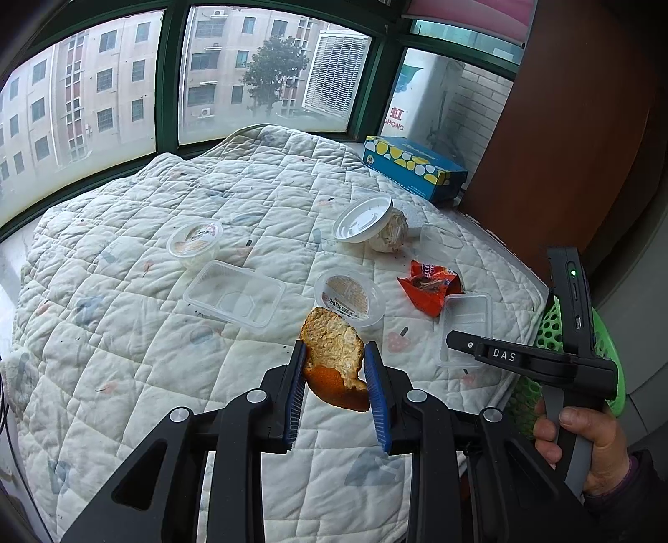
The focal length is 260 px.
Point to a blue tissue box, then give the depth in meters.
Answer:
(413, 171), 0.509 meters

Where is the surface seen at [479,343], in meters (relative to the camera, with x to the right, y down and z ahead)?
(0.117, 0.048, 0.178)

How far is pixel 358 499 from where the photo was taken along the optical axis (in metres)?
0.15

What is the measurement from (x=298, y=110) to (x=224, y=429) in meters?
0.81

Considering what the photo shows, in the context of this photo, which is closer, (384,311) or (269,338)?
(269,338)

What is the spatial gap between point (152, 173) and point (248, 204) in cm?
25.0

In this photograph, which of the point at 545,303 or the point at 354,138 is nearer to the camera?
the point at 545,303

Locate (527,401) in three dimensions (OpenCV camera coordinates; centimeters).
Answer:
(32.6, 19.6, 30.5)

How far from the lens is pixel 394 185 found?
21.25 inches

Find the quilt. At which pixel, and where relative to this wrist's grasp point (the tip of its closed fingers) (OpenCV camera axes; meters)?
(146, 326), offset (-0.188, 0.008, 0.075)

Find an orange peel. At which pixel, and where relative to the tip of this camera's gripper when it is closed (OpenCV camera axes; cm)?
[334,359], offset (0.1, -0.1, -2.0)

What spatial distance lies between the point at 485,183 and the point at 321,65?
0.57m

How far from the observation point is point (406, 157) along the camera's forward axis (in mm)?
509

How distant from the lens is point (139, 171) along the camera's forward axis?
398 mm

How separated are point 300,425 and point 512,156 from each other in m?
0.59

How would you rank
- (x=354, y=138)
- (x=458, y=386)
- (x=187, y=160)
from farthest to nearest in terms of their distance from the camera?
(x=354, y=138), (x=187, y=160), (x=458, y=386)

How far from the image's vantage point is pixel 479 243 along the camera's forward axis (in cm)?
44.7

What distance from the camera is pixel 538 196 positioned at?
1.255ft

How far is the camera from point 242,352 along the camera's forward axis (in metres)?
0.22

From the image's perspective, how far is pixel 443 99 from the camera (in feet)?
2.74
